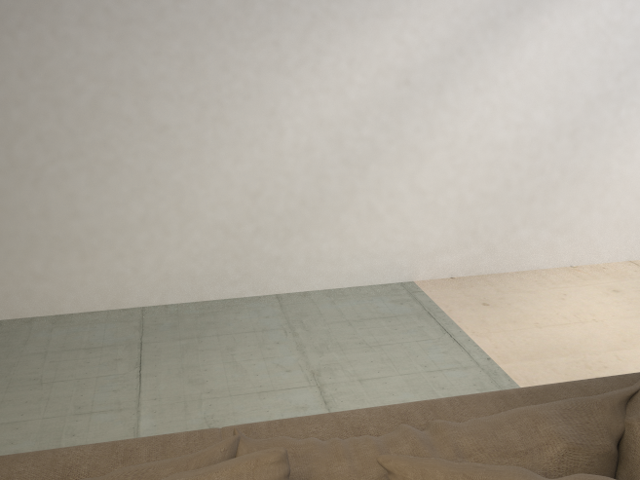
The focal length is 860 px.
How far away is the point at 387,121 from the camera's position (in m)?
3.90

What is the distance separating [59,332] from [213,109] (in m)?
1.11

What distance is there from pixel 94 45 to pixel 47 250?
895 millimetres

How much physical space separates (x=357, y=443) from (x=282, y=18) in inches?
111

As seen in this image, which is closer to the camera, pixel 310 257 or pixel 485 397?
pixel 485 397

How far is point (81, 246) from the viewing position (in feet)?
12.4

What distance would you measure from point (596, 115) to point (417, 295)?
126 centimetres

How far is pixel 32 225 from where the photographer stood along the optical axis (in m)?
3.74

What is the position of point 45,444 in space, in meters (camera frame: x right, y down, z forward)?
(-0.80, 0.59, 2.69)

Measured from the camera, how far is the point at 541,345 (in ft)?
10.7

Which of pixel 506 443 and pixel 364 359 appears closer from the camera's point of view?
pixel 506 443

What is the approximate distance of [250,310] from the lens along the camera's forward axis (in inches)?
150

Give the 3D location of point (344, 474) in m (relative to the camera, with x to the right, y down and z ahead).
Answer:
(0.03, 0.30, 1.14)

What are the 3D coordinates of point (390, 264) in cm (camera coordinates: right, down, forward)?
(33, 11, 407)

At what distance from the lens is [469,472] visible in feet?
3.44

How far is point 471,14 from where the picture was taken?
12.7ft

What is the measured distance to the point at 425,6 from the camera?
3.81 metres

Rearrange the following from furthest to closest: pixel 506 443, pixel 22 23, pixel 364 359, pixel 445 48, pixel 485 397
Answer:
pixel 445 48
pixel 22 23
pixel 364 359
pixel 485 397
pixel 506 443

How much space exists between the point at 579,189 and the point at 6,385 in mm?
2670

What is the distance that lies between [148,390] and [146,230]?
985mm

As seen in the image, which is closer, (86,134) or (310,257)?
(86,134)

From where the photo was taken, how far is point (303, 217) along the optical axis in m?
3.94

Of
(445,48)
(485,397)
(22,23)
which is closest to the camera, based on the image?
(485,397)
